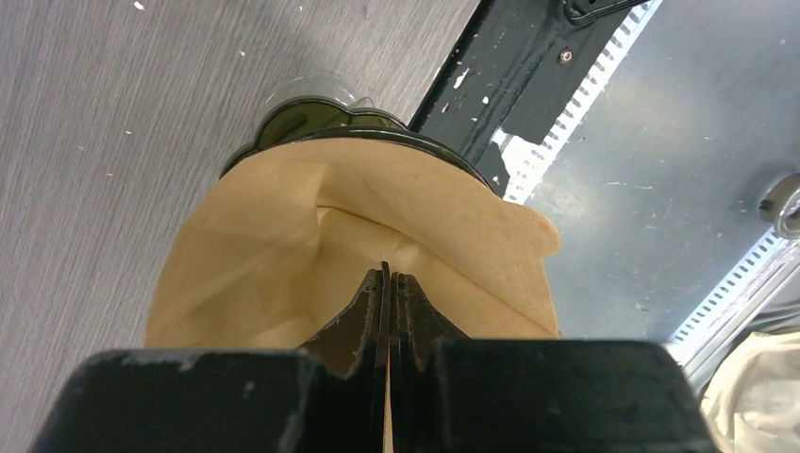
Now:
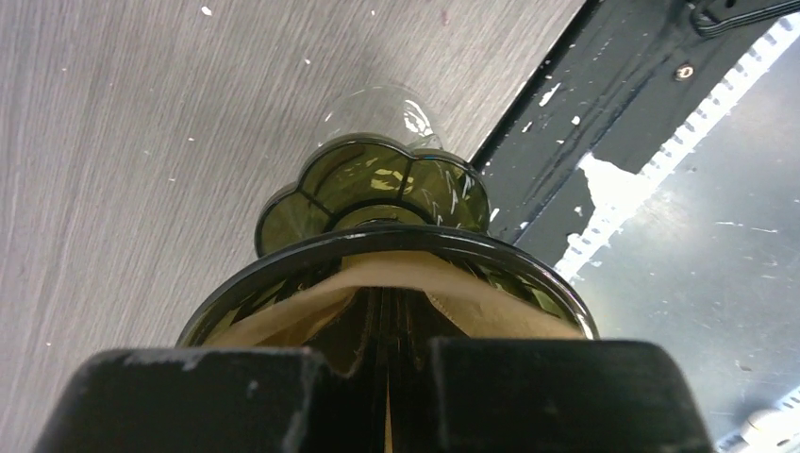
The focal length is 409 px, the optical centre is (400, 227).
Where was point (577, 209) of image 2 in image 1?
[495, 178]
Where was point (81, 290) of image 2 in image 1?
[8, 301]
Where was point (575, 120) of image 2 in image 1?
[485, 100]
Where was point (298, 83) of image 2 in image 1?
[234, 74]
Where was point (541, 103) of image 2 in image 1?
[455, 86]
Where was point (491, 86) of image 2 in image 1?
[411, 72]
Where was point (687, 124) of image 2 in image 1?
[573, 100]
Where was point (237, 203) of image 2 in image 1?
[179, 194]
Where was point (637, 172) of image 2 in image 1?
[539, 143]
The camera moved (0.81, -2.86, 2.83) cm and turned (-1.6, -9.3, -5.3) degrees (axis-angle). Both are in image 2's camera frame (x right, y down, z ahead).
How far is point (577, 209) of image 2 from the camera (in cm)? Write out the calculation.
In image 1: (495, 178)
Lens distortion: small
Corrected for the turn = (495, 178) rotated by (1.6, 9.3, 5.3) degrees = (574, 176)
Parallax in y = 176 - 209 = -33 px
Pixels from centre = 176 - 227 = -51 px
Depth = (focal length * move down - pixels from centre * move ahead) / parallax = (409 * (-2.86) - (-51) * 2.83) / (-33) = (-1169.74 - (-144.33)) / (-33) = -1025.41 / (-33) = 31.1 cm
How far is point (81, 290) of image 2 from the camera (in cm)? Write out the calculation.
In image 1: (8, 301)
Lens distortion: small
Corrected for the turn = (8, 301) rotated by (1.6, 9.3, 5.3) degrees = (116, 252)
Parallax in y = 252 - 290 = -38 px
Pixels from centre = 252 - 227 = 25 px
Depth = (focal length * move down - pixels from centre * move ahead) / parallax = (409 * (-2.86) - 25 * 2.83) / (-38) = (-1169.74 - 70.75) / (-38) = -1240.49 / (-38) = 32.6 cm
